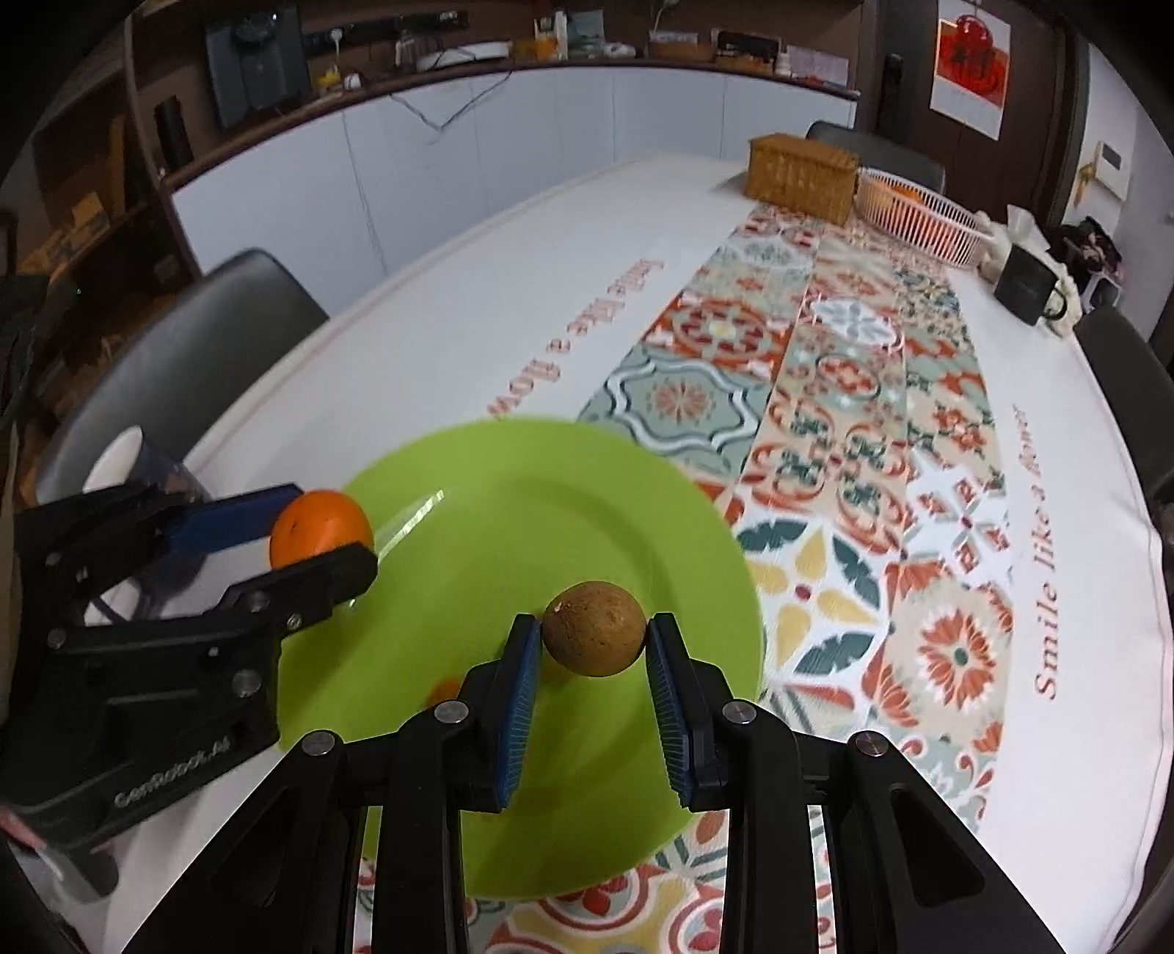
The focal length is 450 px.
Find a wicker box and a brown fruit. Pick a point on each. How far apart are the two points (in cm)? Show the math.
Wicker box: at (808, 177), depth: about 45.0 cm
Brown fruit: at (593, 627), depth: about 10.6 cm
Offset in the image plane: about 56.7 cm
Depth offset = 45.0 - 10.6 = 34.4 cm
Distance = sqrt(offset in the image plane^2 + depth offset^2) = sqrt(56.7^2 + 34.4^2) = 66.3 cm
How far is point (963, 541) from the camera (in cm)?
20.1
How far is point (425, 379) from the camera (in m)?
0.293
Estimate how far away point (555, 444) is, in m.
0.224
